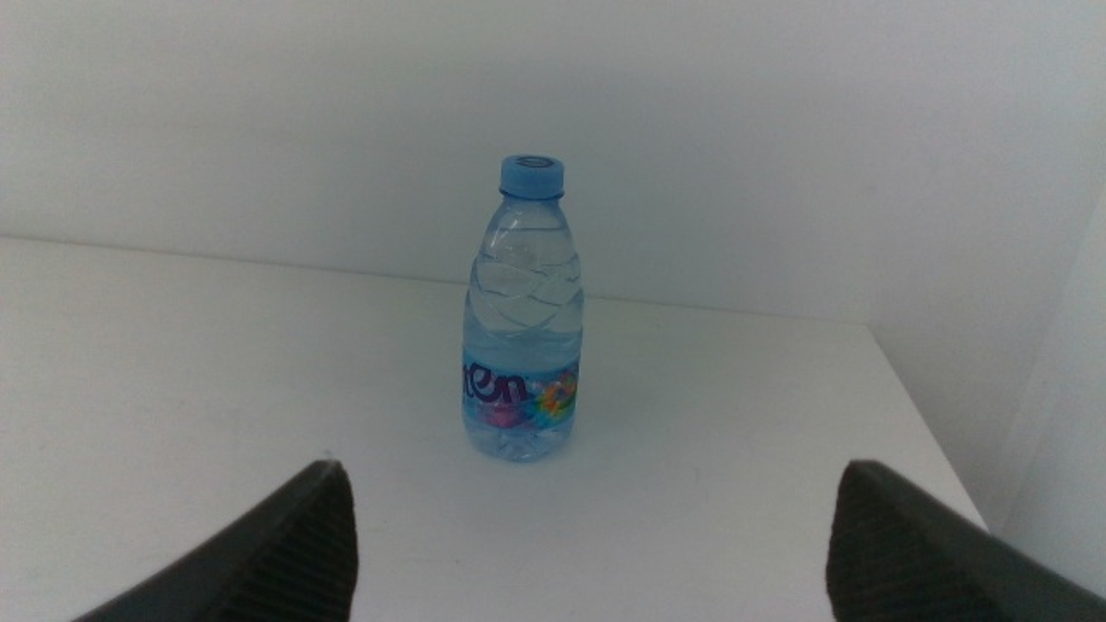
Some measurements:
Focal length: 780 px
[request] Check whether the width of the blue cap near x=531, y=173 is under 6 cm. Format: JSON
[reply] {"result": true}
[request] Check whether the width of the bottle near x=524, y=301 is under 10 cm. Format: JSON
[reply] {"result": true}
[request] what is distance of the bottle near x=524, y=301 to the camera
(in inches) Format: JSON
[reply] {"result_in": 15.7}
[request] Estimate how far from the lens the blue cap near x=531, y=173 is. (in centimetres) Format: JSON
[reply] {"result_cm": 37.9}
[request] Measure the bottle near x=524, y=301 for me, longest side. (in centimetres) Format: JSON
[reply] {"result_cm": 16.6}
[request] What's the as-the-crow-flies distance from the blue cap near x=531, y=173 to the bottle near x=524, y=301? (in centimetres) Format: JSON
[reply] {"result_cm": 6.5}
